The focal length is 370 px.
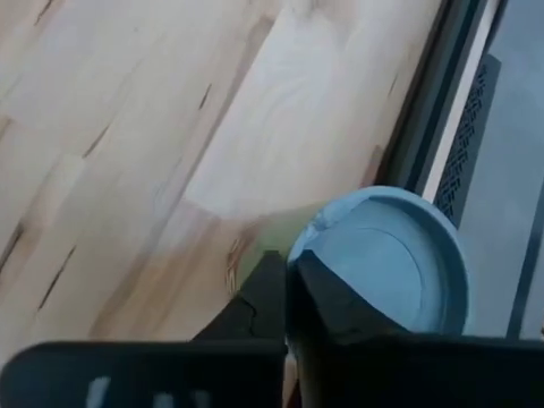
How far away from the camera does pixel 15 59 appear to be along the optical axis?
145 millimetres

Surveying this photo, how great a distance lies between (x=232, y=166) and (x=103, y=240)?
0.070m

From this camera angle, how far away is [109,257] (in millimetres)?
157

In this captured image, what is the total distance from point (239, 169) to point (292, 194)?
0.105 feet

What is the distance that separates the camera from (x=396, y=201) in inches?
4.81

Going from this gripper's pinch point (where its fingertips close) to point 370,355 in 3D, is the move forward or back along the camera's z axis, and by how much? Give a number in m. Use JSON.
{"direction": "back", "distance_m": 0.060}

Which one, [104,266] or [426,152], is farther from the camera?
[426,152]

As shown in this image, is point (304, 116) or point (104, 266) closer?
point (104, 266)

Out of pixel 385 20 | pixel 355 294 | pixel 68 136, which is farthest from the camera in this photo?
pixel 385 20

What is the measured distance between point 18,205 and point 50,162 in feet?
0.071

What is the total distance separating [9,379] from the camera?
0.035 metres

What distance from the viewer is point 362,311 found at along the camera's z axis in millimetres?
71

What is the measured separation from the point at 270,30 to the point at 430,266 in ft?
0.470

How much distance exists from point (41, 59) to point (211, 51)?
76 mm

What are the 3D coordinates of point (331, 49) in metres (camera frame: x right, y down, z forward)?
(0.033, -0.088, 0.213)

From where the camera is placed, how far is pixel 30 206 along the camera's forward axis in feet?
0.475

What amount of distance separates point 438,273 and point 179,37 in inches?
6.01

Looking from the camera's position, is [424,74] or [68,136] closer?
[68,136]

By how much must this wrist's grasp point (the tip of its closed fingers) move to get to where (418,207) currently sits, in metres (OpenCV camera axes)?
(0.044, -0.018, 0.013)

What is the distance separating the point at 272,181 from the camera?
192 mm

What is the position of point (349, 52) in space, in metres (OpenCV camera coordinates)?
(0.045, -0.088, 0.218)

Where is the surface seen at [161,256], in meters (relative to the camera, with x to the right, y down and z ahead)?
(-0.051, 0.024, 0.166)

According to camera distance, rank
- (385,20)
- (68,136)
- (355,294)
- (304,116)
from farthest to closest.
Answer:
1. (385,20)
2. (304,116)
3. (68,136)
4. (355,294)

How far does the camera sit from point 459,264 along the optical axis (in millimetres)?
128

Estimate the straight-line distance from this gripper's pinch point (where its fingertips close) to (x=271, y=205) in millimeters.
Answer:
84

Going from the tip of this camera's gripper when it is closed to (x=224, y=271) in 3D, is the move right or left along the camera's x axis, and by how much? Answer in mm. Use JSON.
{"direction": "left", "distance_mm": 26}

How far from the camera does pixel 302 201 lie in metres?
0.199
